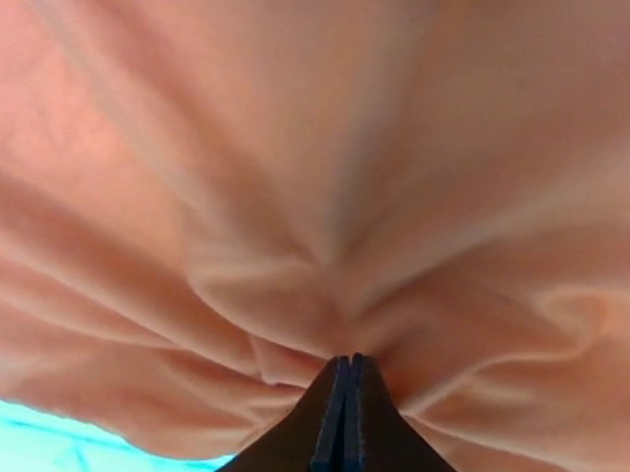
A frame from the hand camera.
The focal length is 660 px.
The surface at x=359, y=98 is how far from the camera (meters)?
0.130 m.
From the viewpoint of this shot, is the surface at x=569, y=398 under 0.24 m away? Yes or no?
Yes.
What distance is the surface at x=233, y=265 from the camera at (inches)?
6.3 in.
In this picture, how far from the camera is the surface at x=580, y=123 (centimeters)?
11.7 cm.
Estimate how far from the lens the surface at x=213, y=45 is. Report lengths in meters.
0.134 m.
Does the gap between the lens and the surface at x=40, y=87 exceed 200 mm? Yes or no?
No.
